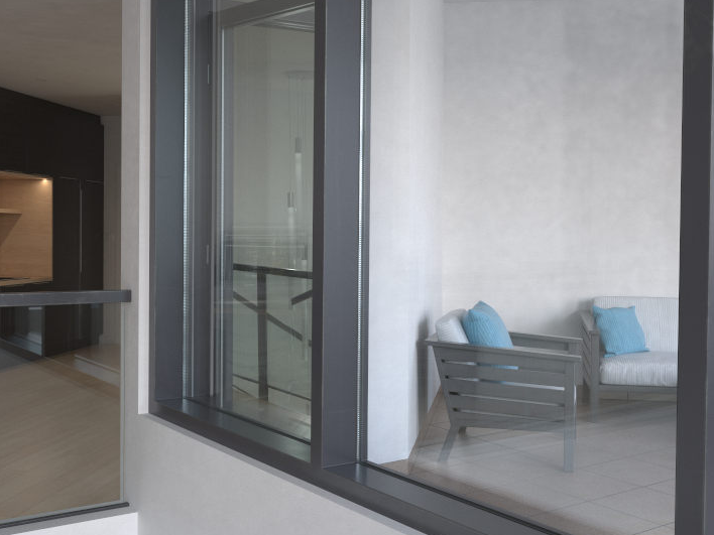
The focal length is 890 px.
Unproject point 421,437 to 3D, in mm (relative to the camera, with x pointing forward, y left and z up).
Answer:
(2431, -173, -461)

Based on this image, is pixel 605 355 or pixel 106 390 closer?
pixel 605 355

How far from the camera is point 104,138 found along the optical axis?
10556 millimetres

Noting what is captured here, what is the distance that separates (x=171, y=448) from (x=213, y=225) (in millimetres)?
859

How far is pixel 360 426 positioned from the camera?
2.66 meters

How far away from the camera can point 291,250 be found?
2969 millimetres

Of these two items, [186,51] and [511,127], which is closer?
[511,127]

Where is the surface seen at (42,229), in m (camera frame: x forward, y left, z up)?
(9.40, 3.31, 0.40)

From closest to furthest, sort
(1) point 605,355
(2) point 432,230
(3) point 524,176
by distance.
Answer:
1. (1) point 605,355
2. (3) point 524,176
3. (2) point 432,230

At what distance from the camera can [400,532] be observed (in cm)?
224

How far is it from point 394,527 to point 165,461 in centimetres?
141

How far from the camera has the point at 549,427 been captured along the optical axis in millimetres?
2057

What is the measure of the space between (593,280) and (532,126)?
0.40m

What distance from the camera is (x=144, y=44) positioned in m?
3.59

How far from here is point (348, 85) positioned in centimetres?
261

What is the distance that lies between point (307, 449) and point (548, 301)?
109cm

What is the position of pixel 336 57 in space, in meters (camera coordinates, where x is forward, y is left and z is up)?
(2.58, 0.06, 0.61)

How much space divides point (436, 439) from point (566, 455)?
1.48 ft

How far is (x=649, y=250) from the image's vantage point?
183 cm

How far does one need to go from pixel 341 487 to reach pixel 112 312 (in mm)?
1546

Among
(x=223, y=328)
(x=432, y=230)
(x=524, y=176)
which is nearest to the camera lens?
(x=524, y=176)

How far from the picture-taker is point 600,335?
76.0 inches

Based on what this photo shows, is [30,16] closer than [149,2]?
No
